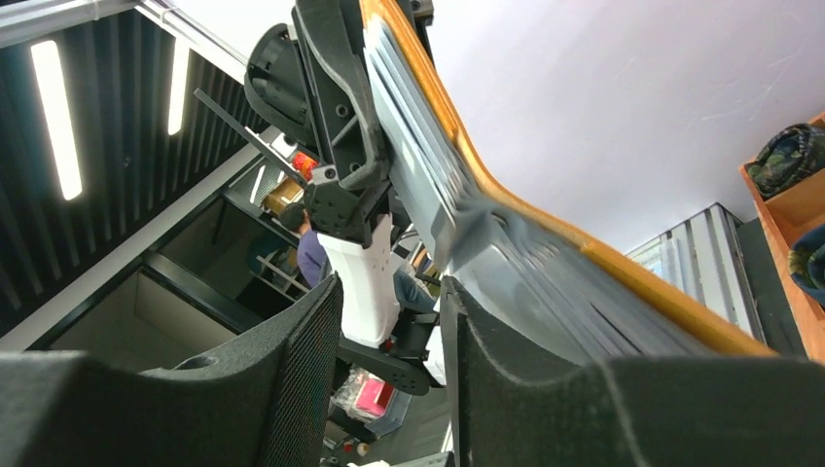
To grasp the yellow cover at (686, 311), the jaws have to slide right.
